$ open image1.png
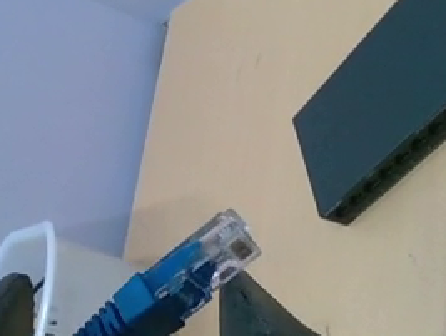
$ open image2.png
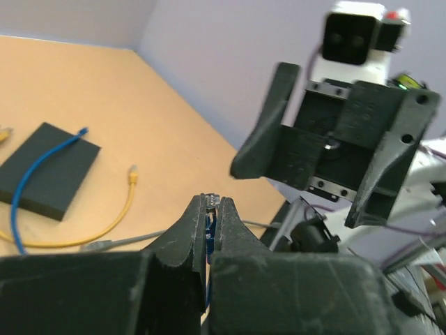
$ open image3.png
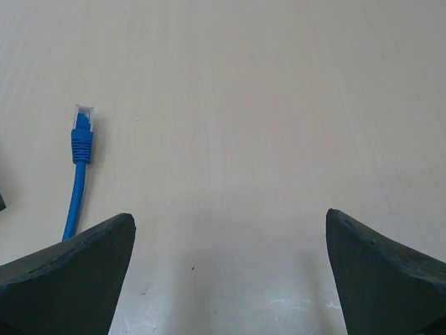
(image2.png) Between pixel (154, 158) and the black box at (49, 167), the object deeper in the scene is pixel (154, 158).
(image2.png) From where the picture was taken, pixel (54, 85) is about 0.561 metres away.
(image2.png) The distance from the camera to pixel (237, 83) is 0.821 metres.
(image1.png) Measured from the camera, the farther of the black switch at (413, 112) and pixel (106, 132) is pixel (106, 132).
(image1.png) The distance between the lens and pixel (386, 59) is 0.451 metres.
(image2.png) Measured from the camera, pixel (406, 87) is 0.253 metres away.
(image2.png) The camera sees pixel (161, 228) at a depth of 0.478 metres.
